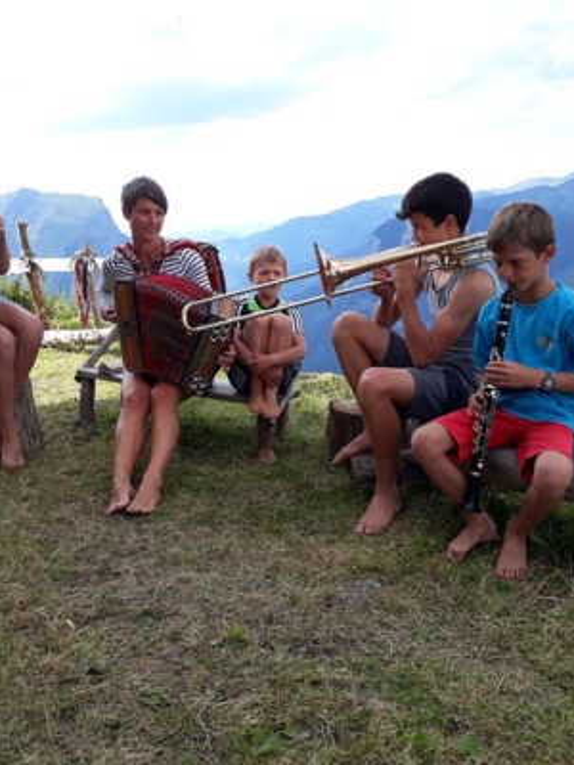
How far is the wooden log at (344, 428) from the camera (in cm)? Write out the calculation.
Edges: (329, 402), (335, 454)
Real size ~ 29.3 cm
Size in pixels = sqrt((335 - 329)**2 + (454 - 402)**2) = 52 px
Focal length ~ 790 px
Distance = focal length * real size / size in pixels = 790 * 29.3 / 52 = 445.1 cm
